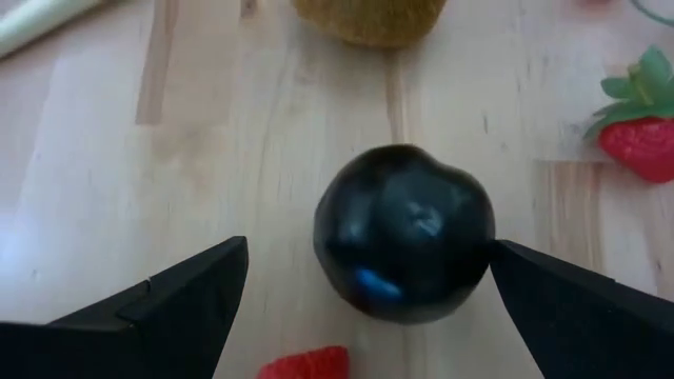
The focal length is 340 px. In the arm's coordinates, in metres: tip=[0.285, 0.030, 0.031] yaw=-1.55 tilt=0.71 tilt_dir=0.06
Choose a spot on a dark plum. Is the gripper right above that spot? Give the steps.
Dark plum: pixel (404, 234)
Spot straight below the gripper: (371, 252)
Gap right in the picture ≈ 0.008 m
Gap up in the picture ≈ 0.000 m
Picture right, in the arm's axes = (cos(yaw), sin(yaw)) = (cos(-1.55), sin(-1.55)) = (0.021, -1.000)
Picture up, in the arm's axes = (-sin(yaw), cos(yaw)) = (1.000, 0.021)
Move = gap right * picture right + gap up * picture up = 0.008 * (0.021, -1.000) + 0.000 * (1.000, 0.021) = (0.000, -0.008) m
New position = tip + move = (0.285, 0.030) + (0.000, -0.008) = (0.285, 0.022) m
Distance to move = sqrt(0.000^2 + (-0.008)^2) = 0.008 m
Lined up (within 0.02 m)? 0.008 < 0.02, so yes
